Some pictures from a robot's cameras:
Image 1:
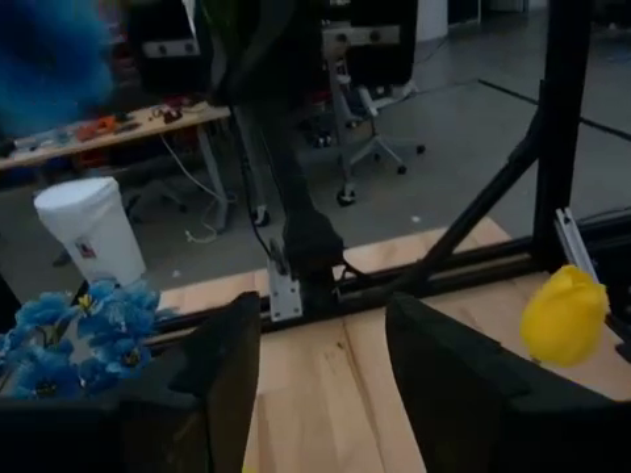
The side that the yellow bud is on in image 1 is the right.
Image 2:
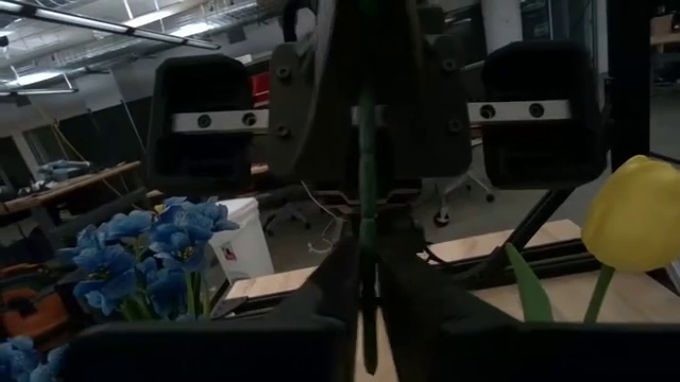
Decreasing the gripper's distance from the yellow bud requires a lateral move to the right.
